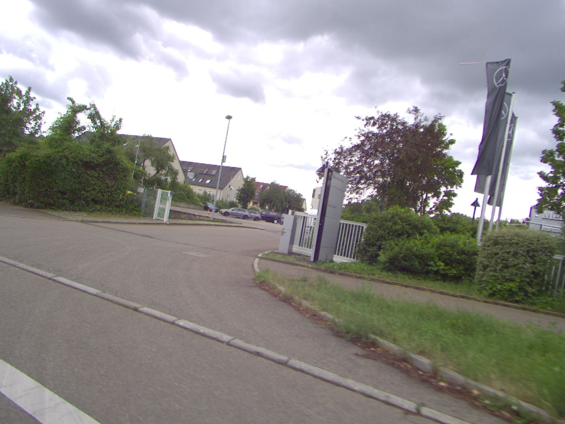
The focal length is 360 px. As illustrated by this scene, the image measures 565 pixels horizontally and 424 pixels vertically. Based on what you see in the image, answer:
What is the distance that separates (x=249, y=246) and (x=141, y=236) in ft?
15.6

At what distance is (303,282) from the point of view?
8.01 metres

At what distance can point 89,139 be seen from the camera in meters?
21.8

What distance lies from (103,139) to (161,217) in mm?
5854

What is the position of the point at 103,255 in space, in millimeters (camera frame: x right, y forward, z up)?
(-4661, 9085, -1079)

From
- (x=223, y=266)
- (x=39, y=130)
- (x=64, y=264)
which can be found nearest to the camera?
(x=64, y=264)

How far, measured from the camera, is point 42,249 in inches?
350

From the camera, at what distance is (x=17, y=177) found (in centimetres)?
1936

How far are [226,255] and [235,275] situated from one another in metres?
3.56

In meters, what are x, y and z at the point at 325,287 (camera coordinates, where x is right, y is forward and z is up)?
(0.90, 7.45, -1.52)

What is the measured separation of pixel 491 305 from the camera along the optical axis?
8583 mm

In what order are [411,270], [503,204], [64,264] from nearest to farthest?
[64,264] → [411,270] → [503,204]

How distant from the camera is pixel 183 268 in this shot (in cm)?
862

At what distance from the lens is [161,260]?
30.5 feet

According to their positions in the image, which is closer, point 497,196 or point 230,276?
point 230,276

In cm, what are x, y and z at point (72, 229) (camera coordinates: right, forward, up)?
(-854, 1424, -69)

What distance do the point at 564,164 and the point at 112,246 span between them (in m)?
17.2

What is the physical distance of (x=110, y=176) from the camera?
2224 cm

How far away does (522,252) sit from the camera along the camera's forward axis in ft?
29.0

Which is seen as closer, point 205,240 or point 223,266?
point 223,266

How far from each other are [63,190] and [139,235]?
794 cm

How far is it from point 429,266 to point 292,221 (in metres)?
5.47

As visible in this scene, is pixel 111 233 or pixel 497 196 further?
pixel 497 196
